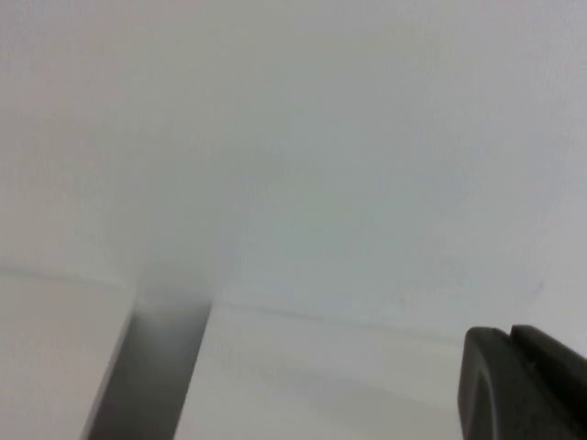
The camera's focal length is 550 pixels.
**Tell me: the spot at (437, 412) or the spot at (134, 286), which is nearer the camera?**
spot at (437, 412)

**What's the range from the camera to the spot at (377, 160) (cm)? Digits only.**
55.3

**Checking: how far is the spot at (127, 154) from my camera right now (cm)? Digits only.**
54.7

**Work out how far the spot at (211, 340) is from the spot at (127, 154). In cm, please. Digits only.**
20.6

